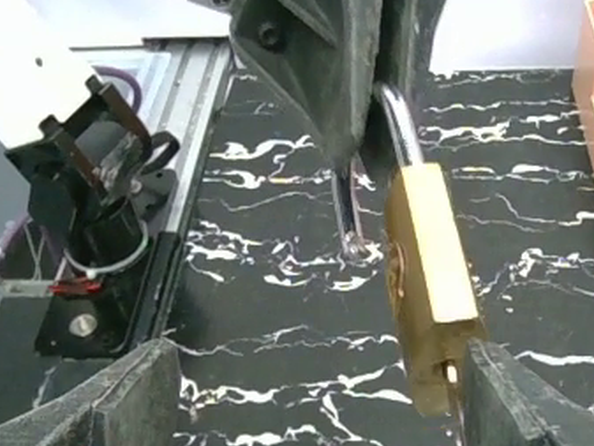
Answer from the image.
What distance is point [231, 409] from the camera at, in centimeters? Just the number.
51.6

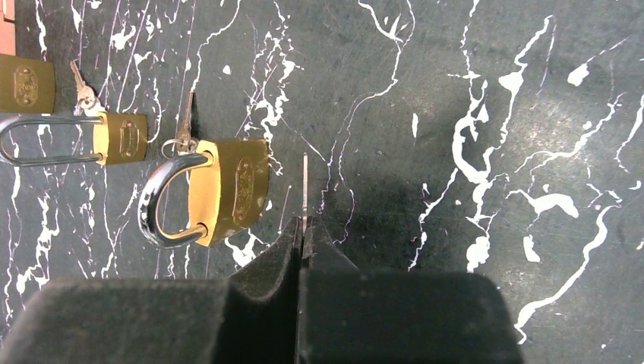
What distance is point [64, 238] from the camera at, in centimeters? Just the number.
25.7

